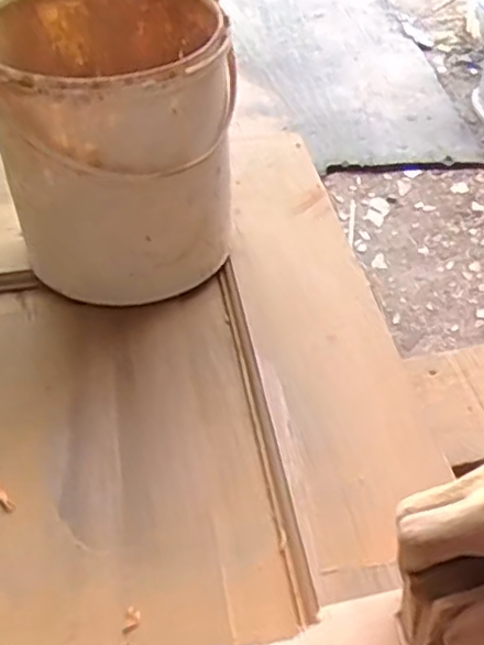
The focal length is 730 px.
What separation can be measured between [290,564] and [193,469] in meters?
0.090

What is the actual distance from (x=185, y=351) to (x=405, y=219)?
5.211ft

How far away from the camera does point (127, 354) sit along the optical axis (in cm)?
54.0

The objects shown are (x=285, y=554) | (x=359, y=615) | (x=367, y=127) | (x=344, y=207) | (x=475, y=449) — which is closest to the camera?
(x=359, y=615)

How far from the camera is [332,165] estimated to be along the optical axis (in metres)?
2.281

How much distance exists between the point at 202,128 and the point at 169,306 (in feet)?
0.487

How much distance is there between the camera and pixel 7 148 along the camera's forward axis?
1.617 ft

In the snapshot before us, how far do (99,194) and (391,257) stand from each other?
1.519 metres

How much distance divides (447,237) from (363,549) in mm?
1661

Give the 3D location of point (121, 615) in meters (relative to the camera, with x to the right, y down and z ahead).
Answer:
(-0.065, 0.158, 0.400)

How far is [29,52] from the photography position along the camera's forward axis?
0.569 meters

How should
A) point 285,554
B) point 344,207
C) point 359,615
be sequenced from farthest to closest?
point 344,207
point 285,554
point 359,615

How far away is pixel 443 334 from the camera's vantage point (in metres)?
1.676

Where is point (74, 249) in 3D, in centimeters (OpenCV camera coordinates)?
(-11.9, -5.2, 52.3)

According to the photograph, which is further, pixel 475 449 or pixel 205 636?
pixel 475 449

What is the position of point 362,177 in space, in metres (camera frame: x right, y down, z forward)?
(0.365, -0.438, 2.179)

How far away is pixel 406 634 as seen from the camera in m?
0.364

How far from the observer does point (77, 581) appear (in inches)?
16.35

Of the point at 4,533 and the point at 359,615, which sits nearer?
the point at 359,615

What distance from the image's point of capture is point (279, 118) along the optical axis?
253.1 cm

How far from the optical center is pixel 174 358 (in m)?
0.545

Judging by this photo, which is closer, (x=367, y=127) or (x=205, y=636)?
(x=205, y=636)

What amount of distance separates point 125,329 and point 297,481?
0.601 ft
